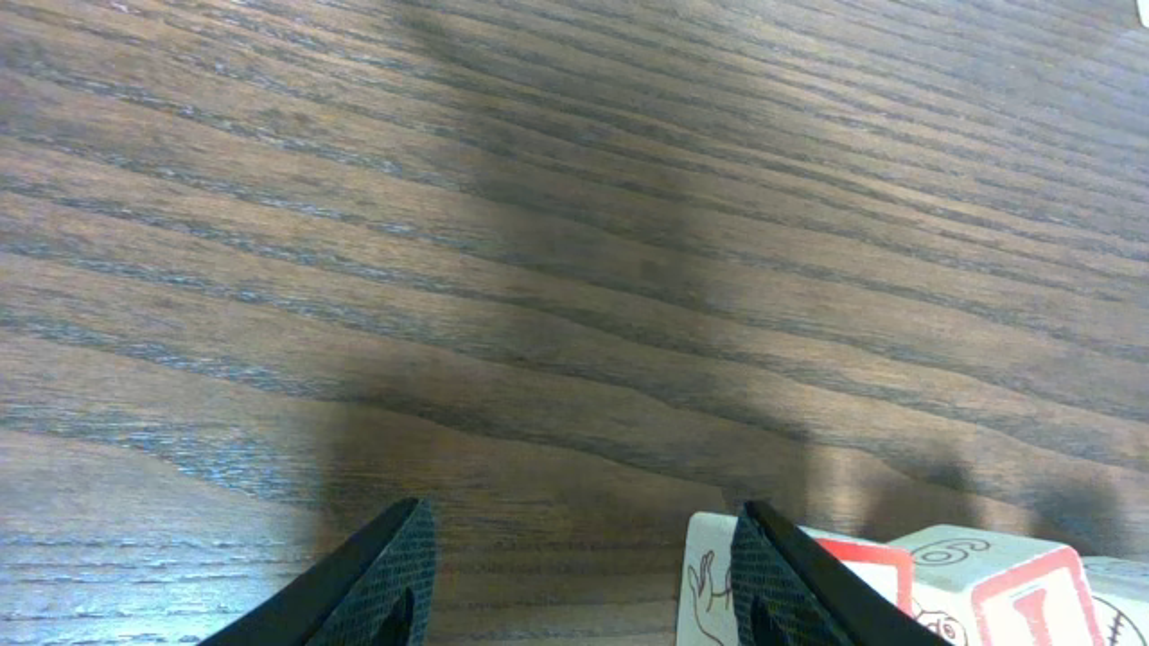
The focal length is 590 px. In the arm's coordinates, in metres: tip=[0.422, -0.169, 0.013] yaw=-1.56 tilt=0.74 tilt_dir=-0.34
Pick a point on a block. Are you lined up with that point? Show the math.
Block: pixel (999, 582)
Going straight down, the gripper lands at: (541, 516)
Offset right in the picture ~ 0.080 m
Offset up in the picture ~ -0.011 m
Picture right, in the arm's axes = (cos(yaw), sin(yaw)) = (cos(-1.56), sin(-1.56)) = (0.011, -1.000)
Picture up, in the arm's axes = (-sin(yaw), cos(yaw)) = (1.000, 0.011)
Move = offset right * picture right + offset up * picture up = 0.080 * (0.011, -1.000) + (-0.011) * (1.000, 0.011) = (-0.010, -0.080) m
New position = tip + move = (0.422, -0.169) + (-0.010, -0.080) = (0.412, -0.249) m
Length of the move = sqrt((-0.010)**2 + (-0.080)**2) = 0.081 m
Lined up (within 0.02 m)? 0.081 >= 0.02, so no
